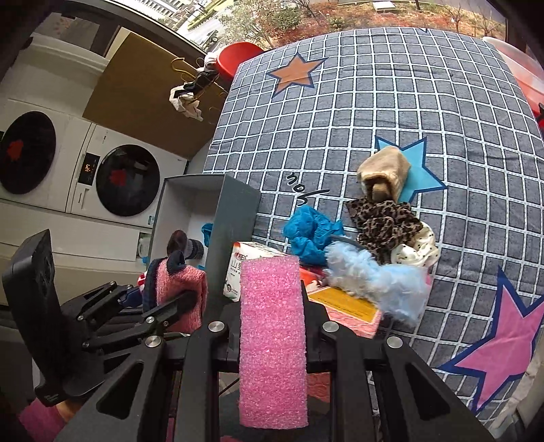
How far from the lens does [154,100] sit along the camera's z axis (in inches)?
37.17

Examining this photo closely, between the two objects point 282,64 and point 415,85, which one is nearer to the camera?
point 415,85

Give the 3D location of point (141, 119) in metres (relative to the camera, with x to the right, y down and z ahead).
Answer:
(-0.860, -0.731, 1.015)

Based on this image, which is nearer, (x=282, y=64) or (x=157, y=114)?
(x=282, y=64)

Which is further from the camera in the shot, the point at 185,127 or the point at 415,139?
the point at 185,127

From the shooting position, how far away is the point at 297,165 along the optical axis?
0.354 m

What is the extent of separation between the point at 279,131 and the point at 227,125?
169 millimetres

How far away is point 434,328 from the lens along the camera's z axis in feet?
0.655

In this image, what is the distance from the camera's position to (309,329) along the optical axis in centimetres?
8.0

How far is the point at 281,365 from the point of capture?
2.48 inches

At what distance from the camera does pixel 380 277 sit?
190 millimetres

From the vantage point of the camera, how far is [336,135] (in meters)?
0.317

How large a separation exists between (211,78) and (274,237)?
87.2 centimetres

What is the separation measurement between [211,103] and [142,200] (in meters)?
0.811

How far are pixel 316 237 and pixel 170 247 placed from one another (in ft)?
1.005

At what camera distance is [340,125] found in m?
0.316

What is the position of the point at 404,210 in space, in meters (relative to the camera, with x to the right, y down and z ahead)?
(0.149, -0.025, 0.206)
